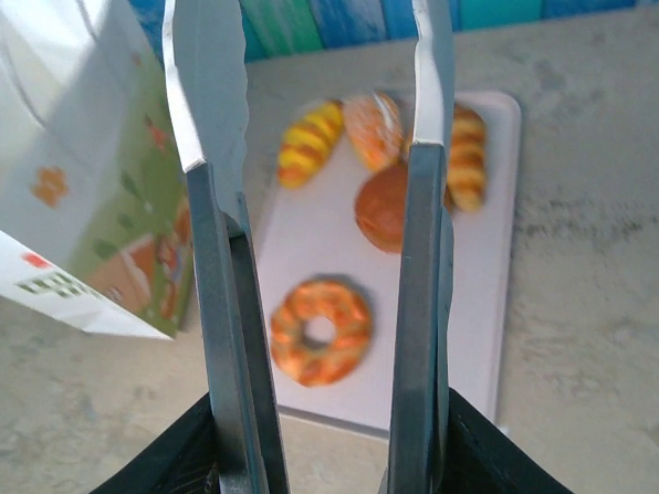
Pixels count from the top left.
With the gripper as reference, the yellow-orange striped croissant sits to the left.
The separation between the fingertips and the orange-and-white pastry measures 41.0 centimetres.
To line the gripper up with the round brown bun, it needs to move 5.0 centimetres right.
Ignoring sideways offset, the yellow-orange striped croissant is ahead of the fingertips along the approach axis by 43.7 centimetres.
